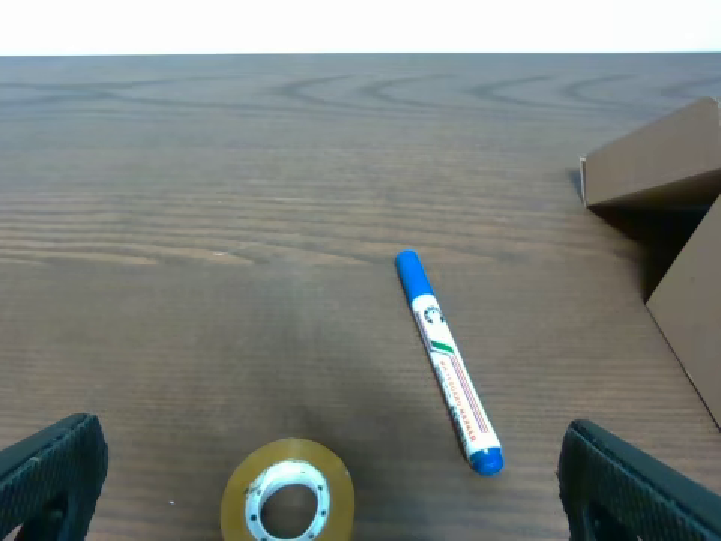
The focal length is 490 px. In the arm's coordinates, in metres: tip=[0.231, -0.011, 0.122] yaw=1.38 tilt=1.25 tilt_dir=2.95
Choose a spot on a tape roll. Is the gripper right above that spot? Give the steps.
Tape roll: at (289, 463)
Going straight down, the gripper lands: below the image
Gap right in the image ≈ -0.017 m
Gap up in the image ≈ 0.050 m
Image right, in the arm's axes = (cos(yaw), sin(yaw)) = (cos(1.38), sin(1.38)) = (0.190, 0.982)
Image up, in the arm's axes = (-sin(yaw), cos(yaw)) = (-0.982, 0.190)
Move = gap right × image right + gap up × image up = -0.017 × (0.190, 0.982) + 0.050 × (-0.982, 0.190) = (-0.052, -0.007) m
New position = tip + move = (0.231, -0.011) + (-0.052, -0.007) = (0.179, -0.018) m
Length of the move = √((-0.052)² + (-0.007)²) = 0.052 m
Lined up (within 0.02 m)? 0.052 ≥ 0.02, so no
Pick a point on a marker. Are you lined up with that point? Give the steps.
Marker: at (472, 426)
Going straight down, the gripper lands: below the image
Gap right in the image ≈ 0.068 m
Gap up in the image ≈ 0.069 m
Image right, in the arm's axes = (cos(yaw), sin(yaw)) = (cos(1.38), sin(1.38)) = (0.190, 0.982)
Image up, in the arm's axes = (-sin(yaw), cos(yaw)) = (-0.982, 0.190)
Move = gap right × image right + gap up × image up = 0.068 × (0.190, 0.982) + 0.069 × (-0.982, 0.190) = (-0.055, 0.080) m
New position = tip + move = (0.231, -0.011) + (-0.055, 0.080) = (0.176, 0.069) m
Length of the move = √((-0.055)² + 0.080²) = 0.097 m
Lined up (within 0.02 m)? 0.097 ≥ 0.02, so no
